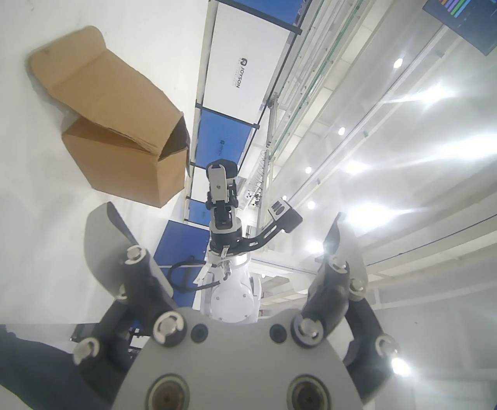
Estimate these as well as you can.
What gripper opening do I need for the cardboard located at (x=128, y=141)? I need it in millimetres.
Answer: About 99 mm
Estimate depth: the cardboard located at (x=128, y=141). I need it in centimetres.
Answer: About 15.4 cm
